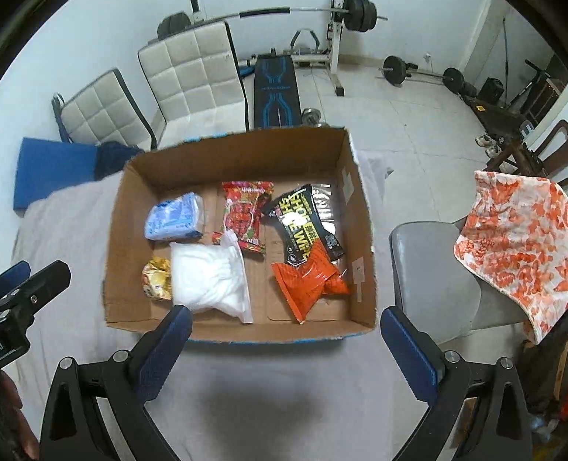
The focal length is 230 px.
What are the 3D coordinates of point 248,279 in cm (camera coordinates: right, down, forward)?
(-5.7, 7.8, 34.8)

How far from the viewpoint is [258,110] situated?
3.963 ft

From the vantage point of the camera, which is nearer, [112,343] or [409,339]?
[409,339]

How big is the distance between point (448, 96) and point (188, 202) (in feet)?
8.368

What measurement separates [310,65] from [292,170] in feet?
6.039

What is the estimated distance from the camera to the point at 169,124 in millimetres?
863

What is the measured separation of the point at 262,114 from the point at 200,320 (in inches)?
48.13

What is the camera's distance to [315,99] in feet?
4.709

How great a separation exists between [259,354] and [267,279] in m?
0.122

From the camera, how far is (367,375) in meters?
0.293

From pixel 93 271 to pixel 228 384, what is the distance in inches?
14.35

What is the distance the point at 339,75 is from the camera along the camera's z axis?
1.550m

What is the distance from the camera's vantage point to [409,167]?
3.955 feet

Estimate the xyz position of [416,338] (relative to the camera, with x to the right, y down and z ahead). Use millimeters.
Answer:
(57, 46, 75)

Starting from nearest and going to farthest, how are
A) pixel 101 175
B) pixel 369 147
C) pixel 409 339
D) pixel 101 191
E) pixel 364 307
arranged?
pixel 409 339
pixel 364 307
pixel 101 191
pixel 101 175
pixel 369 147

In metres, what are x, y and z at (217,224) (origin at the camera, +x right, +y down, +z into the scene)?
(-0.117, -0.012, 0.381)

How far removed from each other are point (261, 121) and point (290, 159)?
3.272ft

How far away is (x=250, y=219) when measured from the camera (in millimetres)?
354

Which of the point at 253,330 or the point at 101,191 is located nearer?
the point at 253,330

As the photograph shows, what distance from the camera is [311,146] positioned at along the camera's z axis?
0.333 m

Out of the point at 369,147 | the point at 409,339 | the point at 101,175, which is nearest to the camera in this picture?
the point at 409,339

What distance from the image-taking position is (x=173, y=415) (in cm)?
26.7

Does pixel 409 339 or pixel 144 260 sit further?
pixel 144 260
